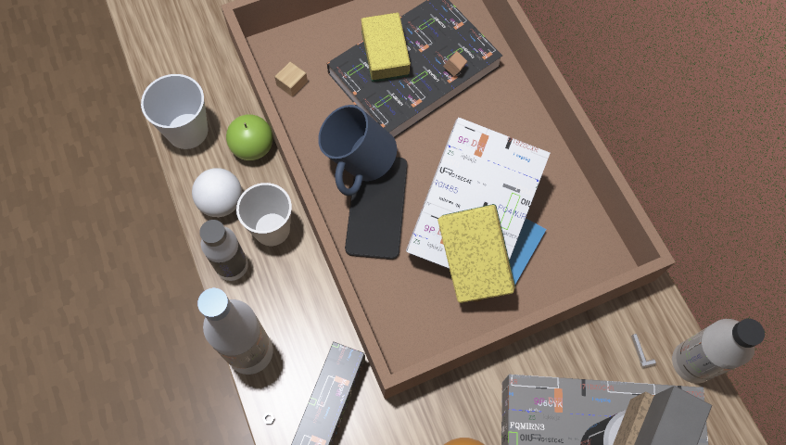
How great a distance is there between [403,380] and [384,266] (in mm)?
183

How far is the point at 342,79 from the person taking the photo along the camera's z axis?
1.09 m

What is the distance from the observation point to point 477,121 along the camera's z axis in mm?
1103

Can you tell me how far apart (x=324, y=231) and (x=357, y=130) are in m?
0.18

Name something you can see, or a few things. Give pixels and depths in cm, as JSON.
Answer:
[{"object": "bottle", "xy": [222, 250], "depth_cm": 92.0}]

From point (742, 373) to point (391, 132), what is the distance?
91.5 centimetres

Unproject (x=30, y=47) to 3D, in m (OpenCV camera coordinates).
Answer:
(-0.982, -0.473, 2.033)

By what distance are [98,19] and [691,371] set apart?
5.915 ft

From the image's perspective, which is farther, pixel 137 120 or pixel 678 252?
pixel 137 120

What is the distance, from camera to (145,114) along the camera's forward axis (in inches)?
39.63

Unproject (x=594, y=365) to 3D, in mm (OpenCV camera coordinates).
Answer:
(261, 186, 974)

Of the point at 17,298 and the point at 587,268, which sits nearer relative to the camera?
the point at 587,268

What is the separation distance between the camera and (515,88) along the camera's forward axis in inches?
44.29

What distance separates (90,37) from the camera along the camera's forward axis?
6.718 feet

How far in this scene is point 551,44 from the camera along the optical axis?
1.77 meters

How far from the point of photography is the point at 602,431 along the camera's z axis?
0.80 metres

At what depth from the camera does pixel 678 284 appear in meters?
1.60

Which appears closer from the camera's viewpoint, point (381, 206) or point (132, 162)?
point (381, 206)
